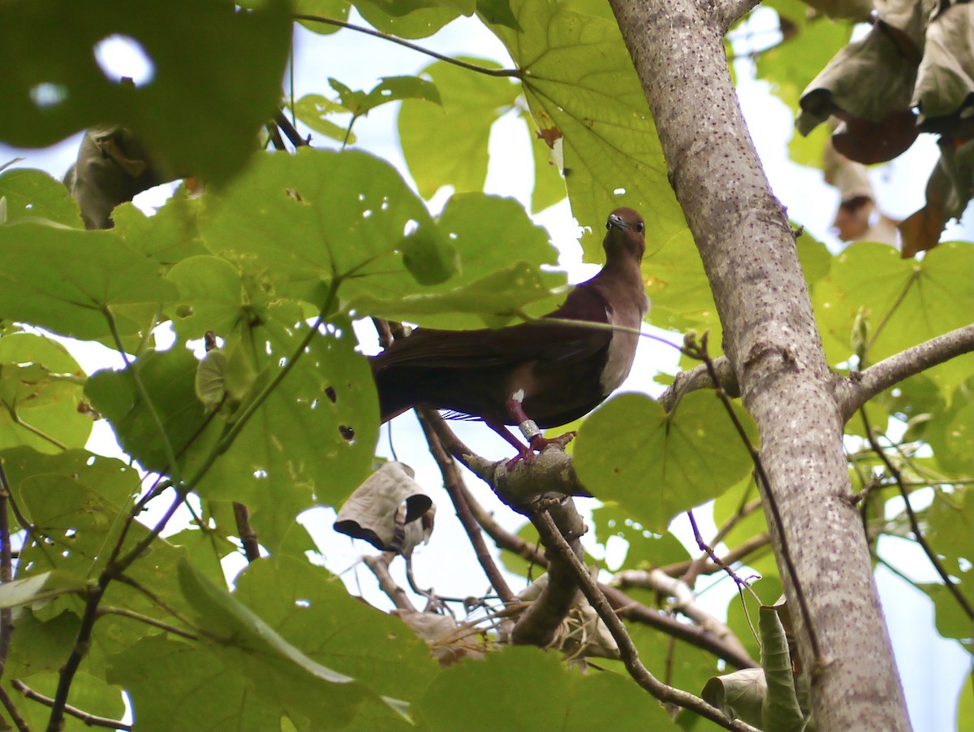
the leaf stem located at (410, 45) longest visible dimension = 0.142 meters.
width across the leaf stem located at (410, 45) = 0.003 meters.
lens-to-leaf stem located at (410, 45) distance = 0.810 meters.
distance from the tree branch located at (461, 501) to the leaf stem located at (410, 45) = 0.333 meters.
